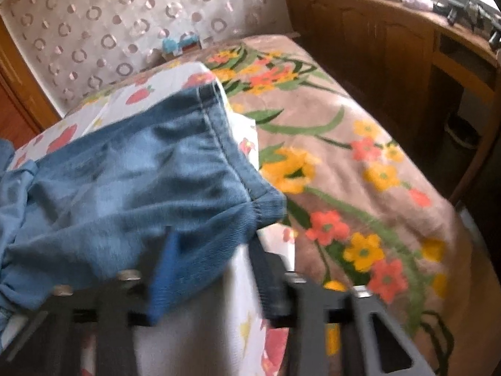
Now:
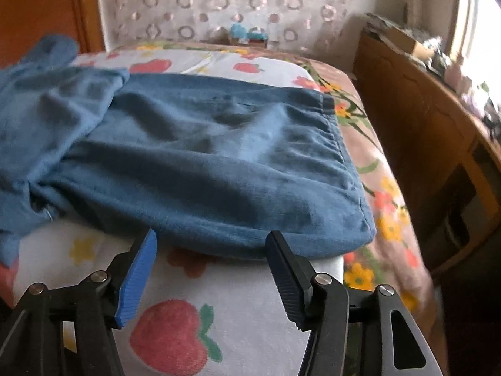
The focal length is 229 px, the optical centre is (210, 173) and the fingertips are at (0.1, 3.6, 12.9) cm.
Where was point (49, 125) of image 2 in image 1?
out of view
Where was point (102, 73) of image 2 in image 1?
[14, 174]
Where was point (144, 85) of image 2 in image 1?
[50, 167]
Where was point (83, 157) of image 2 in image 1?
[12, 261]
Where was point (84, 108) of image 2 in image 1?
[8, 214]
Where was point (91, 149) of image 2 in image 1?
[12, 253]
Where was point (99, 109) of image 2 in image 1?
[17, 210]
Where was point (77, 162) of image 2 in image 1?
[11, 266]
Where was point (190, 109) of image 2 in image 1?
[78, 177]
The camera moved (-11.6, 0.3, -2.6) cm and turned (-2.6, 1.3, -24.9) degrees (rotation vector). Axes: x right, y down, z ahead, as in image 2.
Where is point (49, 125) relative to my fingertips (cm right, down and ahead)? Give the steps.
In image 1: out of view, so can't triangulate
Depth by eye: about 20.9 cm
Right of the camera: about -18.4 cm
Down from the camera: about -5.5 cm
From the fingertips = (right, down, depth) - fingertips = (-18.4, -5.5, 20.9) - (0.1, 3.6, 12.9) = (-18.5, -9.1, 8.0) cm
Is that point where the fingertips would close? no
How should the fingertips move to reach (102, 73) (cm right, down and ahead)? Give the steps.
In image 1: (14, 174)
Lens distortion: too large to triangulate
Depth by eye: about 25.0 cm
Right of the camera: about -13.9 cm
Down from the camera: about -12.8 cm
From the fingertips = (right, down, depth) - fingertips = (-13.9, -12.8, 25.0) - (0.1, 3.6, 12.9) = (-14.0, -16.4, 12.1) cm
Is that point where the fingertips would close? no
